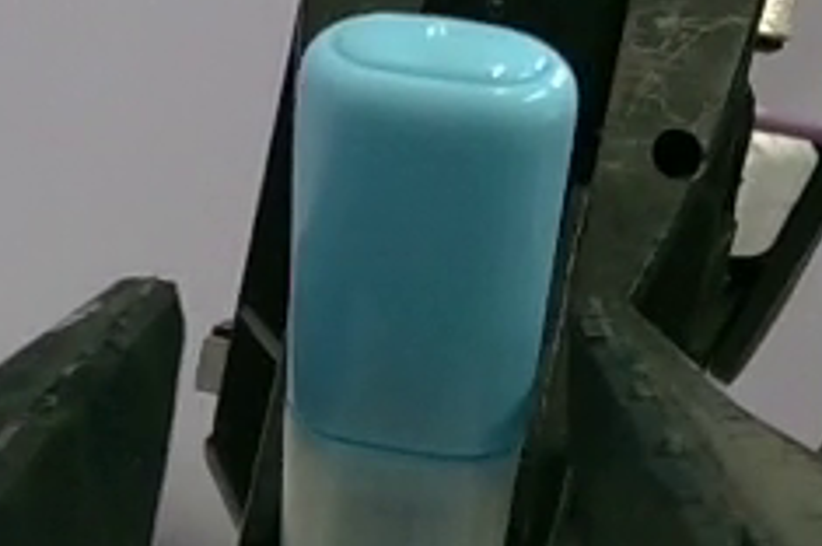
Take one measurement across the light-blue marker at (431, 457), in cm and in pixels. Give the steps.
Physical span: about 2.1 cm
Opposite edges: (285, 450), (515, 461)
Apparent span = sqrt((515 - 285)^2 + (461 - 450)^2) = 230 px
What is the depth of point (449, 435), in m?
0.123
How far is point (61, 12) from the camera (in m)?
0.799
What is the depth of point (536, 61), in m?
0.115
